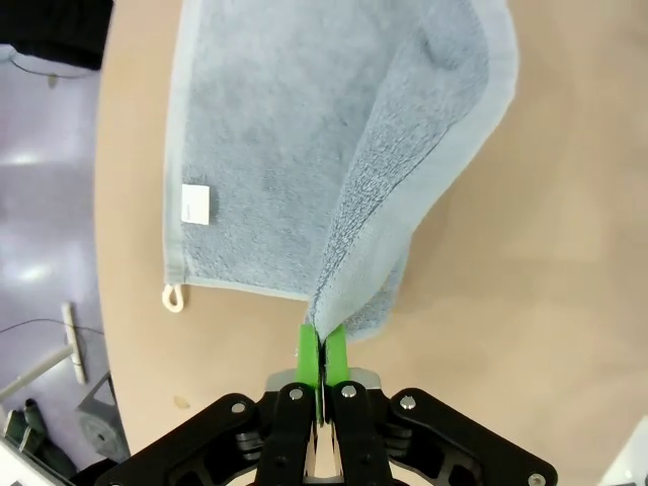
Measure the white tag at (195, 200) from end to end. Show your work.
Physical span ~ 3.2 cm
Opposite edges: (195, 184), (195, 223)
Span in pixels = 223 - 184 = 39 px
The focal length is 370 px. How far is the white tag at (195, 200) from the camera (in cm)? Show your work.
Distance = focal length * physical span / span in pixels = 370 * 3.2 / 39 = 30.4 cm
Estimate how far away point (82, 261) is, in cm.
148.6
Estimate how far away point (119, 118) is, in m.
0.287
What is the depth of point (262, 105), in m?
0.257
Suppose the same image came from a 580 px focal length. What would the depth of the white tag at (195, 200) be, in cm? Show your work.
Distance = focal length * physical span / span in pixels = 580 * 3.2 / 39 = 47.6 cm
